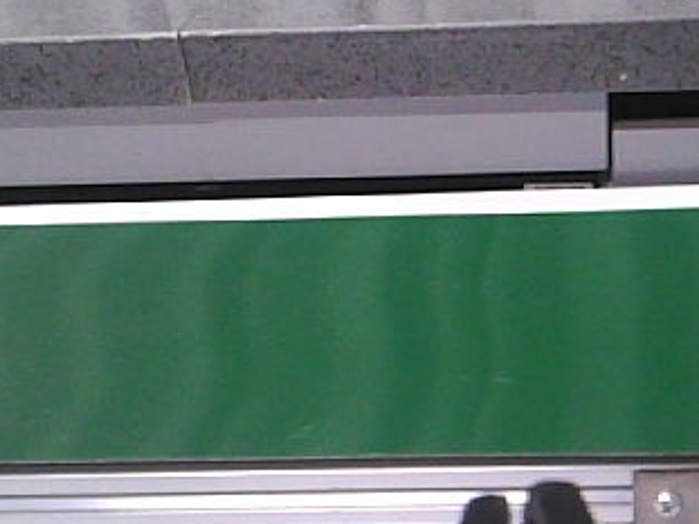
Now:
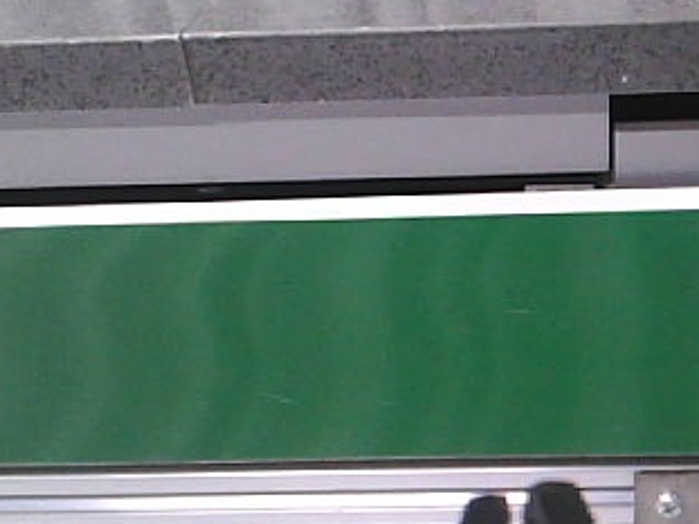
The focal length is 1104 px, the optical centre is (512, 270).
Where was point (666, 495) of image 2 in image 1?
[665, 494]
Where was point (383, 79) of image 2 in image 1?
[381, 77]
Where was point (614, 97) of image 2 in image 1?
[613, 95]
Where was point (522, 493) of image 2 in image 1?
[522, 492]
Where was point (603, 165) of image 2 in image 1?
[602, 163]
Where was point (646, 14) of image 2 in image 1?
[645, 12]
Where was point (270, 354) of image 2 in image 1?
[268, 352]
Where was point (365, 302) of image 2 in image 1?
[363, 300]
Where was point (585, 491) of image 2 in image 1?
[584, 490]
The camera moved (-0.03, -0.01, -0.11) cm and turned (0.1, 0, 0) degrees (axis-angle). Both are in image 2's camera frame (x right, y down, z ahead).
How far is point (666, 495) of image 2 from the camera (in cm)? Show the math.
In image 1: (665, 494)
Lens distortion: small
Corrected for the turn = (665, 494) rotated by (-0.1, 0, 0) degrees = (665, 496)
Shift in x = 665 - 666 = -1 px, too small to triangulate
Depth by eye ~ 29.4 cm
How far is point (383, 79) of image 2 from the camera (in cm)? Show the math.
In image 1: (381, 77)
Lens distortion: small
Corrected for the turn = (381, 77) rotated by (-0.1, 0, 0) degrees = (381, 79)
Shift in x = 381 - 383 = -2 px, too small to triangulate
Depth by eye ~ 58.0 cm
